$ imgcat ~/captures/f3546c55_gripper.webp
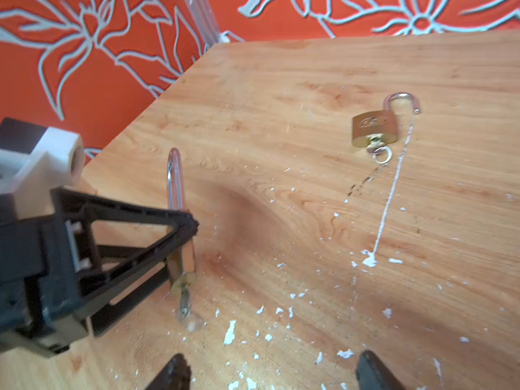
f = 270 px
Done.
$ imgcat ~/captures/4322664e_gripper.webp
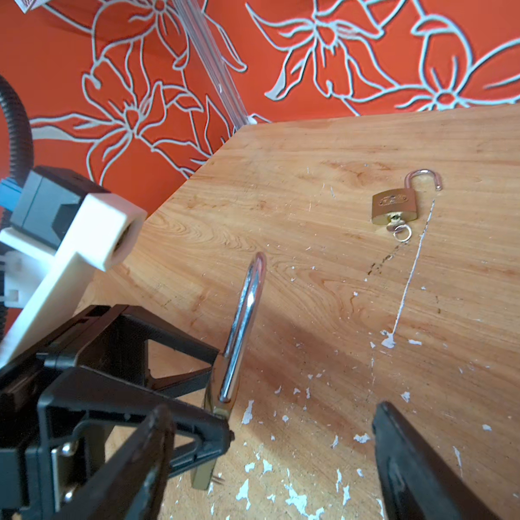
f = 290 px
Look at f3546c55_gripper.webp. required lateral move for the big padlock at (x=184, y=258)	left
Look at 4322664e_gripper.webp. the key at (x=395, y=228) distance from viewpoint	0.326 m
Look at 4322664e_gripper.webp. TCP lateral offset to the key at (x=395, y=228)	0.140 m right
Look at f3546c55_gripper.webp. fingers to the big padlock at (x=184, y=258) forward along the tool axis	0.084 m
